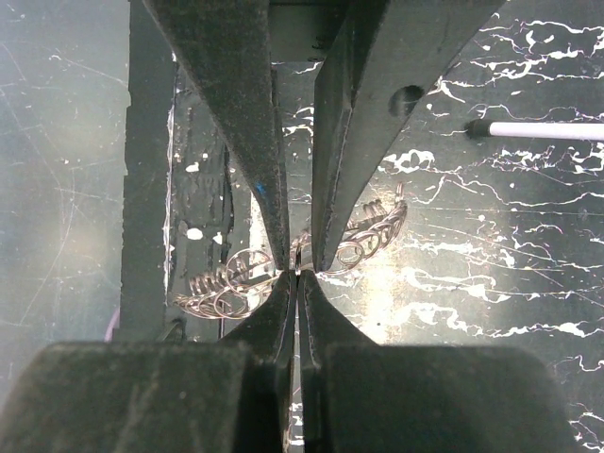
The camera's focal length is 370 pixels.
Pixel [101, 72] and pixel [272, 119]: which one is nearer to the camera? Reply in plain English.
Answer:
Should be pixel [272, 119].
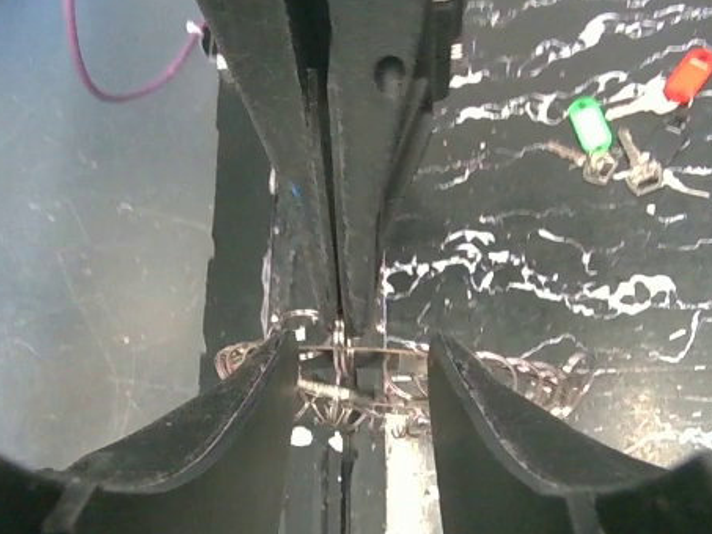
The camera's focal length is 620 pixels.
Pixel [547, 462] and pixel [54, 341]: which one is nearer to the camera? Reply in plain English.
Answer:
Should be pixel [547, 462].
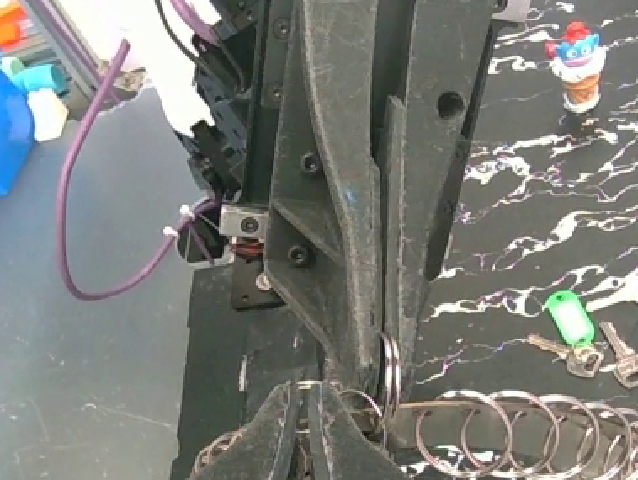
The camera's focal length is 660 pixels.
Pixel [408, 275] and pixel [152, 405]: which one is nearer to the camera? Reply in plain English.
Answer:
Should be pixel [408, 275].
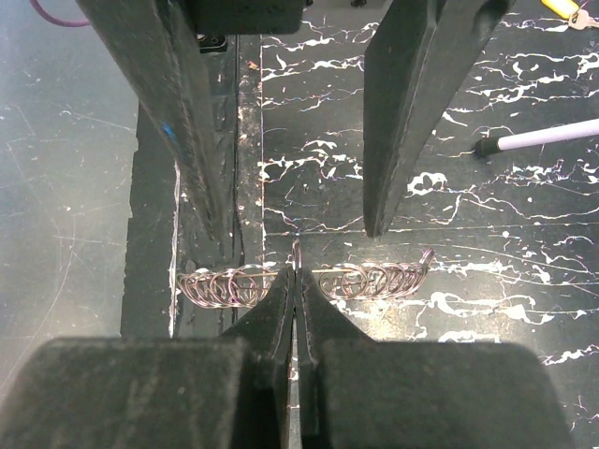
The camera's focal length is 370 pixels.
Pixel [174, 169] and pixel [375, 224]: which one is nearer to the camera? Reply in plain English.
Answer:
Should be pixel [375, 224].
